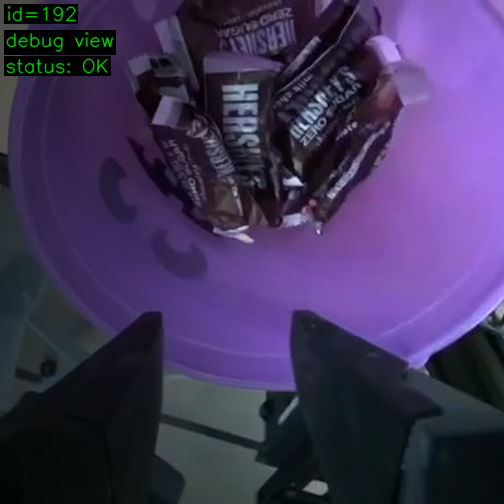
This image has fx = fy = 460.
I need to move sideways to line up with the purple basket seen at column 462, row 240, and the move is 7.4 centimeters right.
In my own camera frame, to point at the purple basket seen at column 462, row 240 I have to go up.
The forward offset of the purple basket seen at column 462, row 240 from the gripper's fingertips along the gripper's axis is 3.7 centimeters.
